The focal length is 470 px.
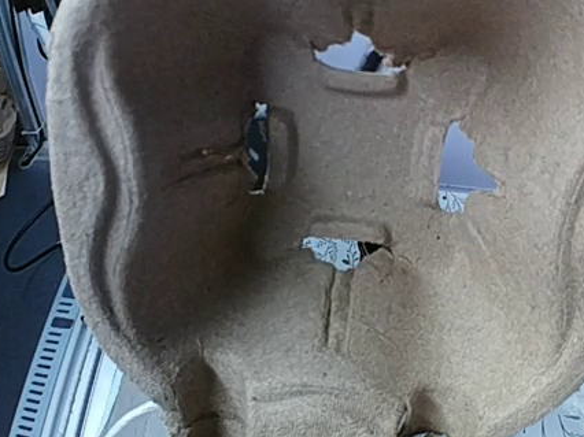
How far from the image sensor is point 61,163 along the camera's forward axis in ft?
0.237

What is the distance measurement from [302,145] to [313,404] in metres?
0.059

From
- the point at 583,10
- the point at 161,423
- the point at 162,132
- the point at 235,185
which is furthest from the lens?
the point at 161,423

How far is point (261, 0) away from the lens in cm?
7.7

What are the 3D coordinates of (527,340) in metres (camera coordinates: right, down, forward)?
(0.046, 0.024, 0.081)

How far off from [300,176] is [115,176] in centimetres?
4.9

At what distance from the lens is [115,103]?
2.76 inches

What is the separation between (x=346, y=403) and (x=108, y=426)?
44.6cm

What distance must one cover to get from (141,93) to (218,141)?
0.92 inches

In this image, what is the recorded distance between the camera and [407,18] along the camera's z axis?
78 millimetres

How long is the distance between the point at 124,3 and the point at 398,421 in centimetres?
9.0

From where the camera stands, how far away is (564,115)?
0.071 meters

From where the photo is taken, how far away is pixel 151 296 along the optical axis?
0.288 ft

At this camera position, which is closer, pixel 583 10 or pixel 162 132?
pixel 583 10

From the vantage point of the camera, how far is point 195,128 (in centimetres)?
8.7

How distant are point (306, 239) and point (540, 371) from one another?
6.4 centimetres

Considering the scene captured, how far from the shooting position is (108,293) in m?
0.082

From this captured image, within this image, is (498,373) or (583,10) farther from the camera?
(498,373)

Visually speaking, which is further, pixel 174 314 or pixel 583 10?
pixel 174 314

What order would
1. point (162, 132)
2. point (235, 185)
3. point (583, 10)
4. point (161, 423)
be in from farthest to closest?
point (161, 423) → point (235, 185) → point (162, 132) → point (583, 10)

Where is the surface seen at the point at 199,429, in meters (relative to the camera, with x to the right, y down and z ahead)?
(-0.021, 0.046, 0.094)

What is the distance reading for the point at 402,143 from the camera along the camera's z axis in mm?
110

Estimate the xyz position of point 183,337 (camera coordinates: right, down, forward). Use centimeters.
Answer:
(-2.3, 2.5, 9.4)
